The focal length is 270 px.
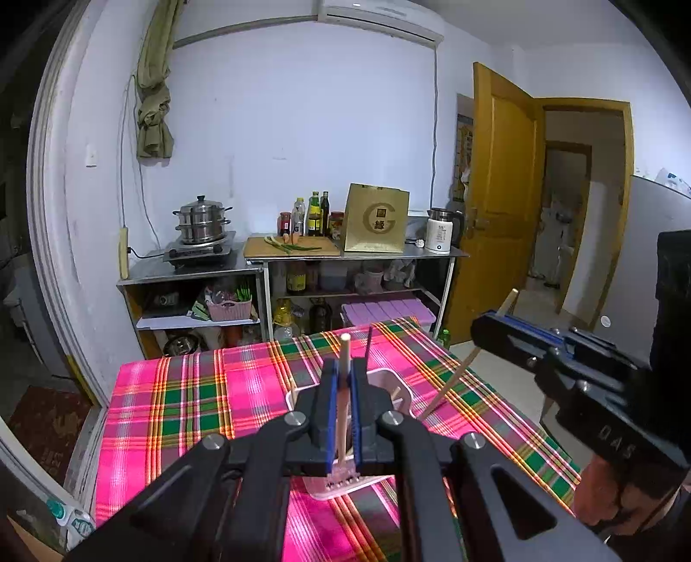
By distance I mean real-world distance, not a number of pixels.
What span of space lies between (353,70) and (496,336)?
5.769 ft

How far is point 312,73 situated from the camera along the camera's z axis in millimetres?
1142

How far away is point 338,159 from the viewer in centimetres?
143.3

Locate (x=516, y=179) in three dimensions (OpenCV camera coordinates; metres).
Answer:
(1.180, -0.793, 1.377)

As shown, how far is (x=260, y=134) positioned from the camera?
124.7 centimetres

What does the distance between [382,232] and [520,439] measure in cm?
105.1

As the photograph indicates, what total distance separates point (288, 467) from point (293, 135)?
159.5 centimetres

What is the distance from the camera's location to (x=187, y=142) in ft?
3.719

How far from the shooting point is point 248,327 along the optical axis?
136.6 cm

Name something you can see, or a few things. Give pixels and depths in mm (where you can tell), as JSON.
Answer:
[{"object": "gold bag", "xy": [376, 225], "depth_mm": 1206}, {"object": "steamer pot", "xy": [201, 225], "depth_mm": 1094}, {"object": "kettle", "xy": [439, 236], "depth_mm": 1314}, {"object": "pale wooden chopstick", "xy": [343, 402]}, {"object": "yellow door", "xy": [503, 208], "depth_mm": 1443}, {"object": "pink utensil basket", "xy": [391, 381], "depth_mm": 347}]

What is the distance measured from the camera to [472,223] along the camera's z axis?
4.620ft

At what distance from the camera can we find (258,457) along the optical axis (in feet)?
0.201

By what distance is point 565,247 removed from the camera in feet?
9.413

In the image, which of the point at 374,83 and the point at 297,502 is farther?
the point at 374,83

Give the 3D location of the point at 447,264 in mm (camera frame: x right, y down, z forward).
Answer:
(619, -191, 1469)

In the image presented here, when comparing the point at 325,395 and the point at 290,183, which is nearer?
the point at 325,395

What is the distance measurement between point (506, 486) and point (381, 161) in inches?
67.67

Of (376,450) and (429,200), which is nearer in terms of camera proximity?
(376,450)
